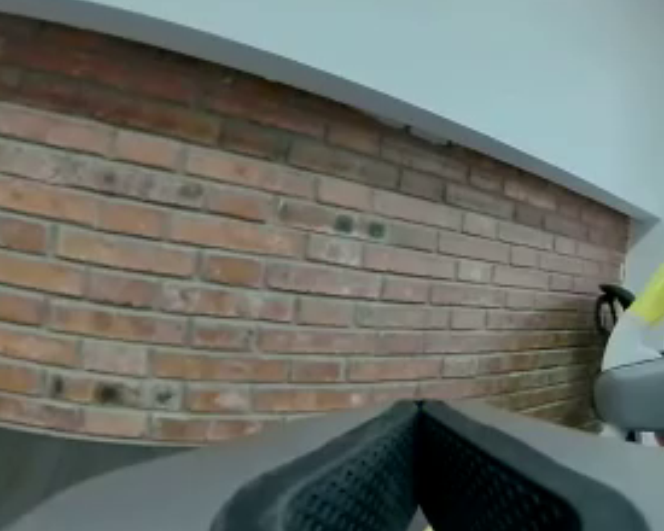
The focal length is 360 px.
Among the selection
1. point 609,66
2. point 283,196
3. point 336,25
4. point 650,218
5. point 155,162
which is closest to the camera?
point 336,25

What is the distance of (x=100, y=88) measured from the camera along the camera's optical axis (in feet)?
1.793

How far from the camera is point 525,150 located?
27.46 inches

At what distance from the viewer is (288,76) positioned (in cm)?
57.6

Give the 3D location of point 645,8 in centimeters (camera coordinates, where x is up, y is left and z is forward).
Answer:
(104.2, -122.6, 89.1)

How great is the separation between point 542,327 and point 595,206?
476 mm

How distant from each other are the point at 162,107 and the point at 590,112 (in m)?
1.027

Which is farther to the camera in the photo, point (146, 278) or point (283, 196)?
point (283, 196)

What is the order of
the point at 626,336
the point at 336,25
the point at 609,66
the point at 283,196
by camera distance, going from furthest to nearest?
1. the point at 609,66
2. the point at 283,196
3. the point at 336,25
4. the point at 626,336

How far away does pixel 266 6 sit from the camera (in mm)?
491

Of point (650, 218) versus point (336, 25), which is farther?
point (650, 218)

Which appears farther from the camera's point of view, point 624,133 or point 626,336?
point 624,133

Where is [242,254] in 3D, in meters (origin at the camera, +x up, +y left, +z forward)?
(0.018, 0.159, 0.658)

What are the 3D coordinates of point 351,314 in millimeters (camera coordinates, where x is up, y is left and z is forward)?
(-101, -37, 739)

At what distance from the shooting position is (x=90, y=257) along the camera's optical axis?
1.876 ft

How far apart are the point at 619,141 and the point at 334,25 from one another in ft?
3.020

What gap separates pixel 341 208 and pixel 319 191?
2.17 inches

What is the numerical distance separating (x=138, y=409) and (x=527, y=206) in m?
1.003

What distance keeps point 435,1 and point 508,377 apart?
3.125 feet

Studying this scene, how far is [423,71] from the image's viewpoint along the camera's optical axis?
1.949ft

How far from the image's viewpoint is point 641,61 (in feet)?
2.851

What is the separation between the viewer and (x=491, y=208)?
846 mm

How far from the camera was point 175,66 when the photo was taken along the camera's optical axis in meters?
0.583
